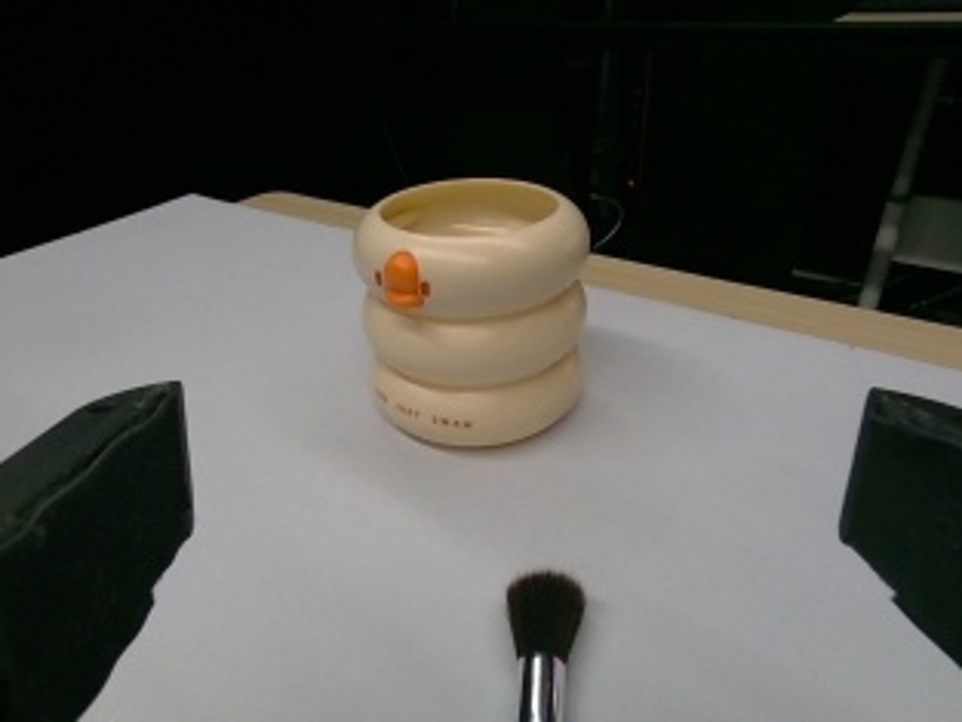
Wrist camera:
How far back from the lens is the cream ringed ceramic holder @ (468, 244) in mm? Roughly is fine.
257 mm, roughly.
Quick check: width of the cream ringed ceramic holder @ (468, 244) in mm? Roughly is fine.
Around 96 mm across.
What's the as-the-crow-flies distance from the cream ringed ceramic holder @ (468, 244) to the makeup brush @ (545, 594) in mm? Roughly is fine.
129 mm or so.
